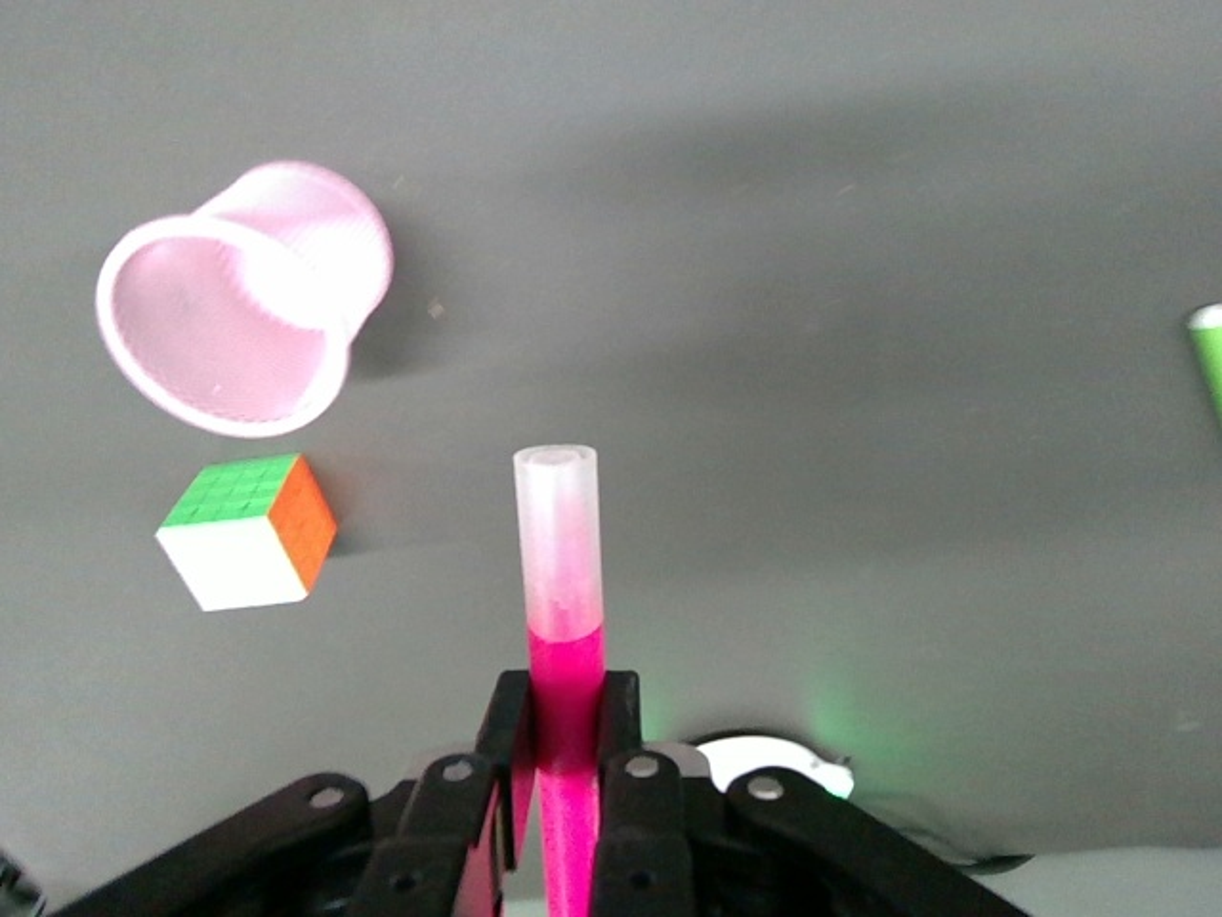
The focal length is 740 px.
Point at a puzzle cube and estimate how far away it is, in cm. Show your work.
Position in the image: (245, 533)
Edge pixels: (236, 463), (257, 607)
Apparent span = √((257 − 236)² + (607 − 463)²) = 146 px
Physical span ≈ 8.3 cm
Distance = focal length × physical span ÷ apparent span = 740 × 8.3 ÷ 146 = 42.1 cm
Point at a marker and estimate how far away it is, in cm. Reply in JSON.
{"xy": [560, 640], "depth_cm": 13.8}
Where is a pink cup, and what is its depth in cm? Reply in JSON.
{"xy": [241, 318], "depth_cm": 35.2}
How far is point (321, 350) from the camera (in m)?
0.35
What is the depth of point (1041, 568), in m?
0.49
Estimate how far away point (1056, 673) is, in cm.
55.5
